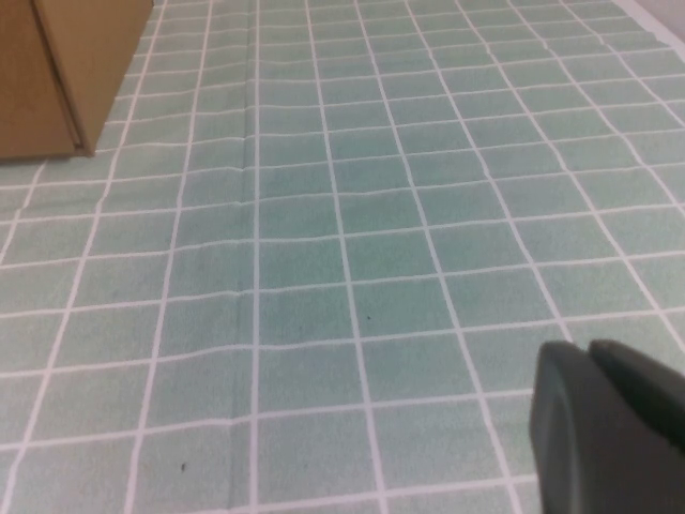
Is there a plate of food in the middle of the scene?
No, there is no plate of food there.
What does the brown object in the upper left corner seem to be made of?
Cardboard or wood
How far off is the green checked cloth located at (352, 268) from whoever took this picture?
34.0 cm.
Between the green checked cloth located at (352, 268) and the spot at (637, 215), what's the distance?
16.3 cm.
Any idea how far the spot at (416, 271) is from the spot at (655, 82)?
27.8 cm.
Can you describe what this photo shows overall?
A pale green cloth with a grid of white lines covers most of the view, with the lines slightly wavy in places. A brown, box-like object sits at the upper left. A dark, blurry shape, probably part of the gripper, pokes in at the lower right.
